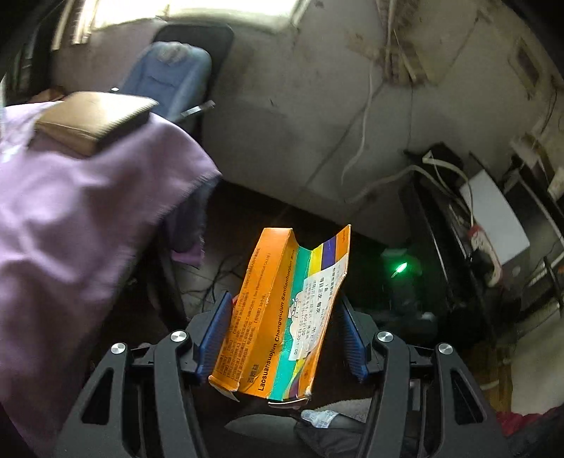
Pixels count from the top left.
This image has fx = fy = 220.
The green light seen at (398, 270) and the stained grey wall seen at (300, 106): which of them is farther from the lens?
The stained grey wall is more distant.

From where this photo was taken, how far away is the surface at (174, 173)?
Roughly 17.5 centimeters from the viewpoint.

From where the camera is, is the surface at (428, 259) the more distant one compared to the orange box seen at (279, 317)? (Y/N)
Y

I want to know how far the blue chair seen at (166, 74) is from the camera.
The camera is 47.8 centimeters from the blue chair seen at (166, 74).

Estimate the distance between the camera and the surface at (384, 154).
Roughly 82.6 centimeters from the viewpoint.

